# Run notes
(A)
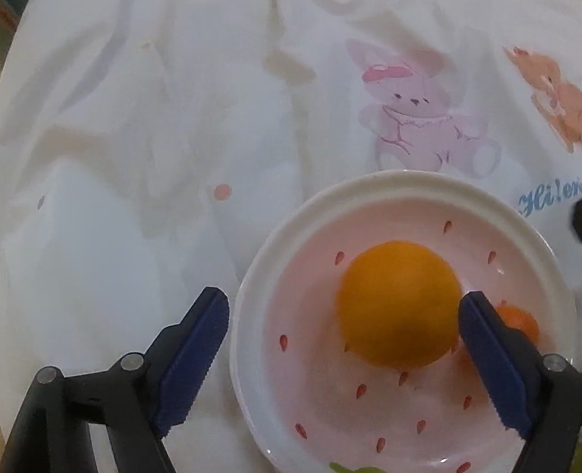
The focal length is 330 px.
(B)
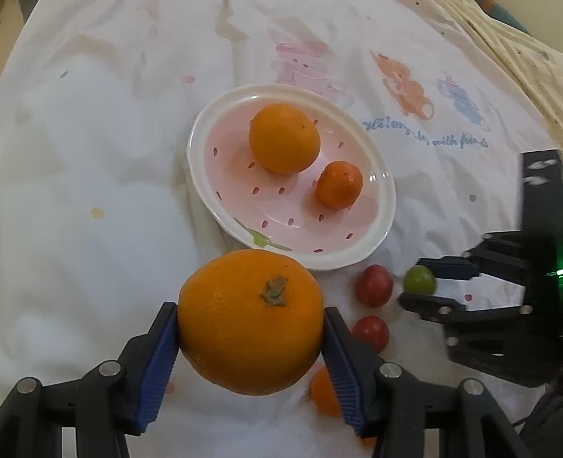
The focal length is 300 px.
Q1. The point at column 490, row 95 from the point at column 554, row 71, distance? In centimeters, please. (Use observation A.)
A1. ~11.9 cm.

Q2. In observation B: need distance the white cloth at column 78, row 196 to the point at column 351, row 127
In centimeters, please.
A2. ~27.0 cm.

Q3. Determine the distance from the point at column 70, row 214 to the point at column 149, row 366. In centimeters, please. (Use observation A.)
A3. ~15.9 cm.

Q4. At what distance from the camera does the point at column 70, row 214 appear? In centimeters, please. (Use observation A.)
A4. ~18.6 cm.

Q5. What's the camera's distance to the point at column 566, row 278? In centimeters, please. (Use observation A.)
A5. ~16.6 cm.

